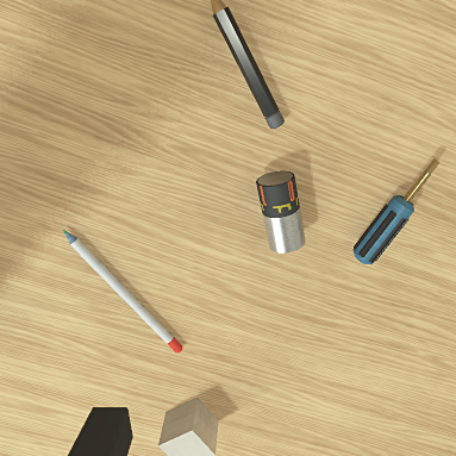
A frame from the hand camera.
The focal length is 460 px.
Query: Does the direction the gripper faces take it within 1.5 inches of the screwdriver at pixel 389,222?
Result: No.
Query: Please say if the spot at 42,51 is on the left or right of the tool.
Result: Left.
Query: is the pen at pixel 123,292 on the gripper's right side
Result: No.
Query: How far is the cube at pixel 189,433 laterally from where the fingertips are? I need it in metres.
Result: Left by 0.074 metres.
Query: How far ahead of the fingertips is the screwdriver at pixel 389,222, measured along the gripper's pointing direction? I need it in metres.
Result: Approx. 0.195 metres.
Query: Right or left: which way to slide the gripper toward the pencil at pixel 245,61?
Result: Left.
